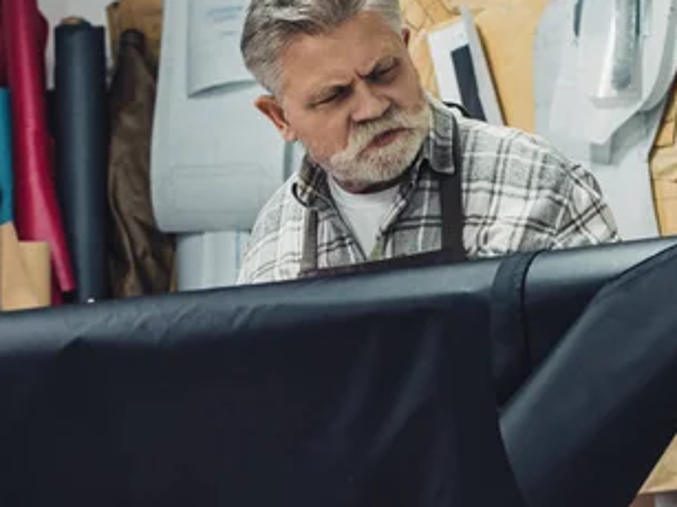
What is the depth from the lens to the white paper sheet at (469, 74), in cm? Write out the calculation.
Edge pixels: (462, 10), (498, 125)
Actual span across the line of sight ≈ 23.1 cm
Span in the image = sqrt((498 - 462)^2 + (125 - 10)^2) = 121 px
Focal length ≈ 1240 px
Distance = focal length * actual span / span in the image = 1240 * 23.1 / 121 = 236.7 cm
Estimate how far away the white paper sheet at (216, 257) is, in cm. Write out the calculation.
Edge pixels: (174, 260), (241, 260)
Actual span across the line of sight ≈ 14.4 cm
Span in the image = 241 - 174 = 67 px
Distance = focal length * actual span / span in the image = 1240 * 14.4 / 67 = 266.5 cm
